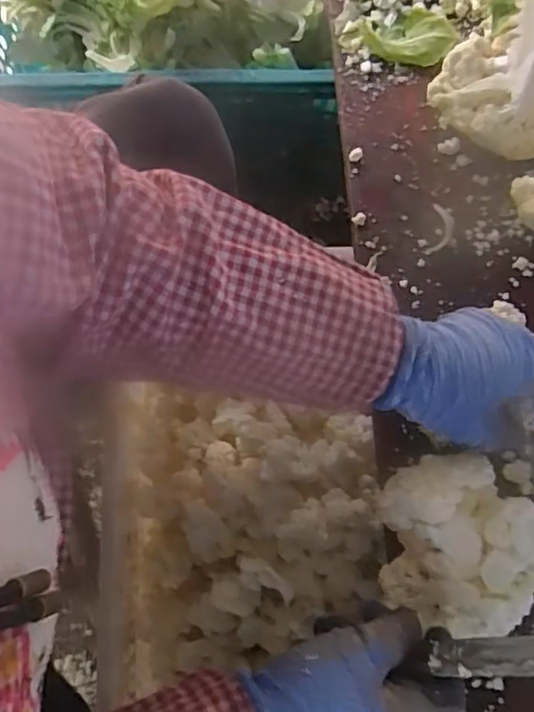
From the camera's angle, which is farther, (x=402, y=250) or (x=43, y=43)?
(x=43, y=43)

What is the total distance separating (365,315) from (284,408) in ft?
0.911

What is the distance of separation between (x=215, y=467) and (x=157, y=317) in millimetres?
303

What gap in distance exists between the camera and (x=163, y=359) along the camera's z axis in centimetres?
34.6

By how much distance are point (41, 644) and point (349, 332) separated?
0.216m

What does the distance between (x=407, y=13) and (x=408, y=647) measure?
51.9 centimetres

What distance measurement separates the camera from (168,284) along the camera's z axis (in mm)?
311

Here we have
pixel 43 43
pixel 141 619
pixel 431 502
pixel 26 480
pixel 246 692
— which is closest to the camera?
pixel 26 480

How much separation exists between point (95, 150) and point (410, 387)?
0.731ft

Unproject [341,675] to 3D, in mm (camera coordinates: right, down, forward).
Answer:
(41, 175, 340)

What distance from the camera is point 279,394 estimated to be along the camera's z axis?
1.213 ft

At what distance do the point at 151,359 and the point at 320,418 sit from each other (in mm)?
332

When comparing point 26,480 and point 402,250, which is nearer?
point 26,480

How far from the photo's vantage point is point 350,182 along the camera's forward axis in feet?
1.635

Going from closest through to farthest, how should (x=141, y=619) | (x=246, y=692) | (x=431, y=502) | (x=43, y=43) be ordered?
(x=246, y=692)
(x=431, y=502)
(x=141, y=619)
(x=43, y=43)

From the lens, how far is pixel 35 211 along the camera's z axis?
254 mm

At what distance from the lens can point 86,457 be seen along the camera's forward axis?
768mm

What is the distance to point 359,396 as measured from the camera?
36.5cm

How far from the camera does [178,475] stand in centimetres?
58.0

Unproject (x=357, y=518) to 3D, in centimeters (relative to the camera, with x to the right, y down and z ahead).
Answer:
(8.6, 15.3, 58.0)

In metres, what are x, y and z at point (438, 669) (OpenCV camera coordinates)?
(0.099, 0.180, 0.355)

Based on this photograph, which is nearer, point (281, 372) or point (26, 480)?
point (26, 480)

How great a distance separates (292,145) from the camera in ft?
2.507
